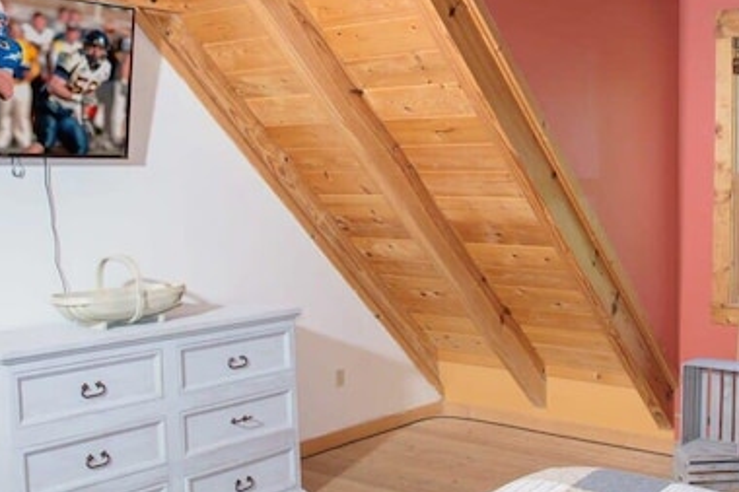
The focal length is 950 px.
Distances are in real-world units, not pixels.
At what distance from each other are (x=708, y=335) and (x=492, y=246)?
1133 millimetres

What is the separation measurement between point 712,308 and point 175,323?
2.36 m

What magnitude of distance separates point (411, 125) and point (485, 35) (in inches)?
22.1

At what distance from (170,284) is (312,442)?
4.16ft

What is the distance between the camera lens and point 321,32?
3.59 meters

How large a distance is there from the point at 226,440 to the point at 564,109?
72.3 inches

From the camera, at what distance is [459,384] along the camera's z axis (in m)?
5.18

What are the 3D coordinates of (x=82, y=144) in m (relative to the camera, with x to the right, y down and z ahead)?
(-1.05, -0.37, 3.62)

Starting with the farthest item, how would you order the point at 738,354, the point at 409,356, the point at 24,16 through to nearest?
1. the point at 409,356
2. the point at 738,354
3. the point at 24,16

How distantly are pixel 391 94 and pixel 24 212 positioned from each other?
4.59 ft

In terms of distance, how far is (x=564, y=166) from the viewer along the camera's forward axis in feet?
11.6

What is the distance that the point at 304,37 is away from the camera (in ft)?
11.7

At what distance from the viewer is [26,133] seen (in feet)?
11.4

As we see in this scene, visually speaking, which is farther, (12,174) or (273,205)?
(273,205)

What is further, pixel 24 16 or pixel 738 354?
pixel 738 354

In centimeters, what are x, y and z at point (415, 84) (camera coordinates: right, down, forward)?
(17, -59, 350)

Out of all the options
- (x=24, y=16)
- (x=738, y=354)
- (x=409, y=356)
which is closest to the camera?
(x=24, y=16)

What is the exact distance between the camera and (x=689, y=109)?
13.8 ft

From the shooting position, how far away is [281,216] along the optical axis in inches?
176

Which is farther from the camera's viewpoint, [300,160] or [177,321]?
[300,160]

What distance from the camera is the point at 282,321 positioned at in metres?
3.88

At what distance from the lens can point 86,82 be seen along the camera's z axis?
3.59 m

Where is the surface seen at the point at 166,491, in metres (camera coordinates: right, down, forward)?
(-0.73, 0.89, 3.49)
